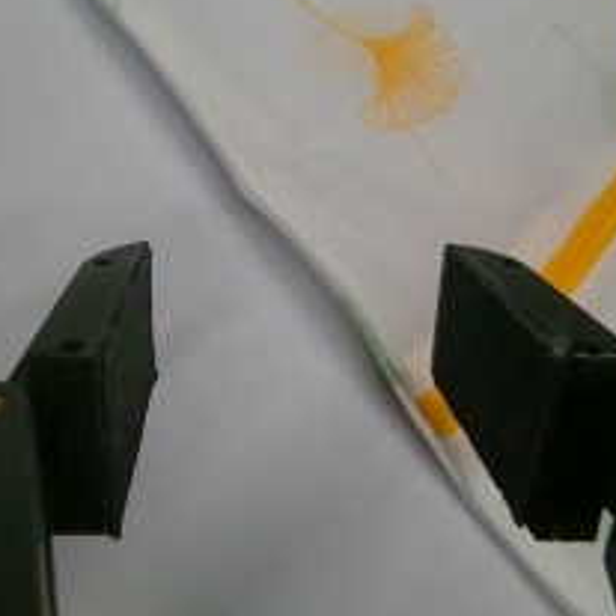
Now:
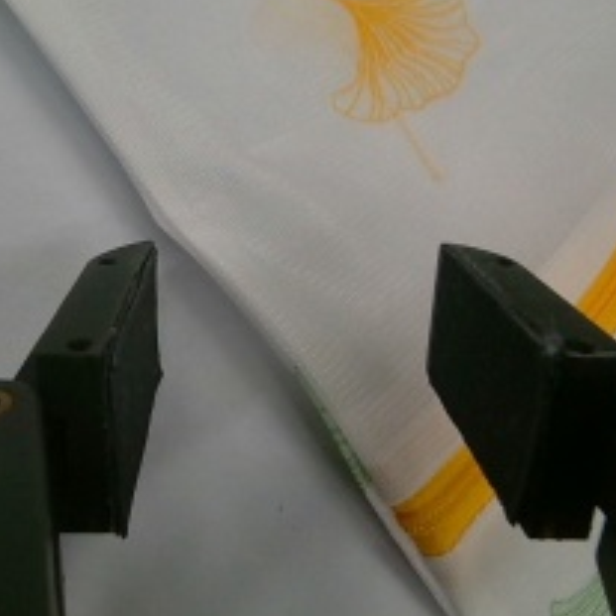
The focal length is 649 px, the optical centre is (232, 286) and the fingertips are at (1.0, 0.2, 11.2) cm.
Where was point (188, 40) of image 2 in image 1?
[255, 66]
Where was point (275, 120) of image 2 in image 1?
[319, 126]
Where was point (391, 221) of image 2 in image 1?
[407, 202]
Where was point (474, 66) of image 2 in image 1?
[463, 92]
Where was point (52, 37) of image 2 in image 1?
[161, 62]
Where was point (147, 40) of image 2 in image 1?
[226, 65]
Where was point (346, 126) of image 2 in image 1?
[371, 132]
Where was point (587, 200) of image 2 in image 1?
[551, 194]
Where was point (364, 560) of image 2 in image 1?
[395, 466]
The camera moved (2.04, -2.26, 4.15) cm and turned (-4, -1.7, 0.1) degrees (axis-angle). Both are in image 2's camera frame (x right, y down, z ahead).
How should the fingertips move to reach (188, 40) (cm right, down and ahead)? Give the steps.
Same point in image 1: (255, 66)
Lens distortion: small
Corrected for the turn = (255, 66) rotated by (4, 1.7, -0.1) degrees = (275, 14)
Parallax in x = 275 - 188 = 87 px
Pixels from centre = 275 - 232 = 43 px
Depth = (focal length * move right - pixels from centre * move ahead) / parallax = (649 * 2.04 - 43 * 4.15) / 87 = (1323.96 - 178.45) / 87 = 1145.51 / 87 = 13.2 cm
Right of the camera = (x - centre x) * depth / focal length = (188 - 232) * 13.2 / 649 = -0.9 cm
Down from the camera = (y - centre y) * depth / focal length = (40 - 286) * 13.2 / 649 = -5.0 cm
From the fingertips = (right, down, depth) - fingertips = (-0.9, -5.0, 13.2) - (1.0, 0.2, 11.2) = (-1.9, -5.2, 2.0) cm
Between the fingers? no
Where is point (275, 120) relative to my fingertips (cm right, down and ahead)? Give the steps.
Same point in image 1: (319, 126)
Lens distortion: small
Corrected for the turn = (319, 126) rotated by (4, 1.7, -0.1) degrees = (340, 76)
Parallax in x = 340 - 275 = 65 px
Pixels from centre = 340 - 232 = 108 px
Depth = (focal length * move right - pixels from centre * move ahead) / parallax = (649 * 2.04 - 108 * 4.15) / 65 = (1323.96 - 448.2) / 65 = 875.76 / 65 = 13.5 cm
Right of the camera = (x - centre x) * depth / focal length = (275 - 232) * 13.5 / 649 = 0.9 cm
Down from the camera = (y - centre y) * depth / focal length = (120 - 286) * 13.5 / 649 = -3.5 cm
From the fingertips = (right, down, depth) - fingertips = (0.9, -3.5, 13.5) - (1.0, 0.2, 11.2) = (-0.1, -3.7, 2.3) cm
Between the fingers? no
